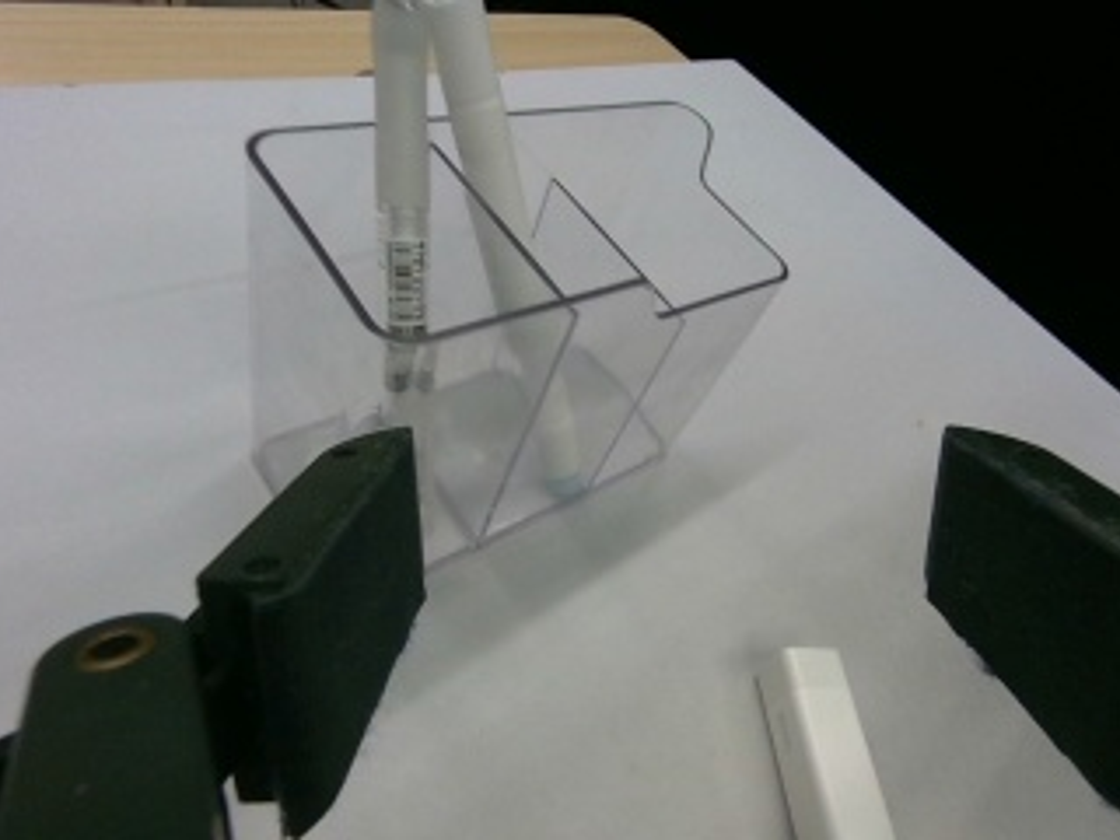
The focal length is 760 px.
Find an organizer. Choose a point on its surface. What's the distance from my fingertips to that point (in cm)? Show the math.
Where the fingertips would meet: pixel (680, 471), depth ≈ 11.4 cm
Organizer: pixel (568, 376), depth ≈ 17.5 cm
Forward = object depth - fingertip depth = 17.5 - 11.4 = 6.1 cm
Right of the fingertips ≈ -2.0 cm
Down from the fingertips ≈ -1.8 cm
Total distance = √(forward² + right² + down²) = √(6.1² + (-2.0)² + (-1.8)²) = 6.7 cm
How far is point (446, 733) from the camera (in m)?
0.190
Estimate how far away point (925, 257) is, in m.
0.445
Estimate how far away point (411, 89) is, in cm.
15.9
